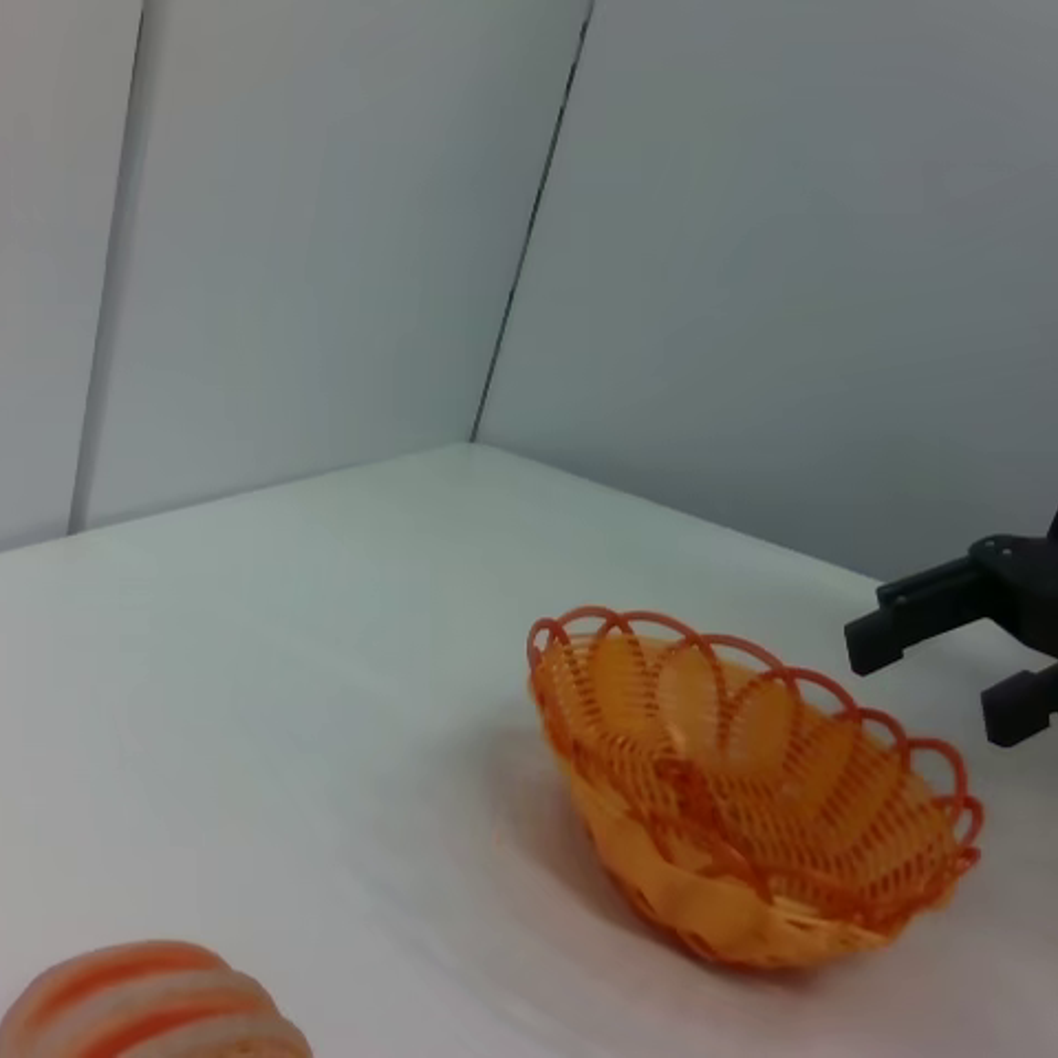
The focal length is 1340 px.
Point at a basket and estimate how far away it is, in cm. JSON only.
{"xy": [768, 825], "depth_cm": 43.6}
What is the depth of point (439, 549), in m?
0.67
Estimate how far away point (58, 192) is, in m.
0.49
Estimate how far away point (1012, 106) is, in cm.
72.4
